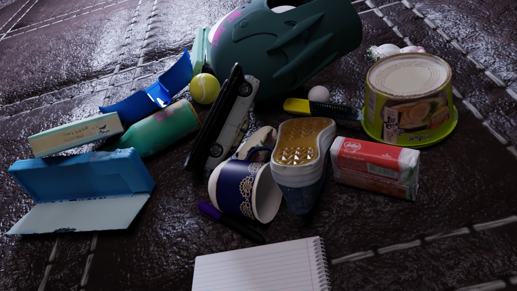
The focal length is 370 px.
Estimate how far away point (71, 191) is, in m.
0.57
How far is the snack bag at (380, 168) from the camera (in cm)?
50.6
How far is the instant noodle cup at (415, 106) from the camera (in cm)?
57.7
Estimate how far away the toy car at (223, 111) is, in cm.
61.9
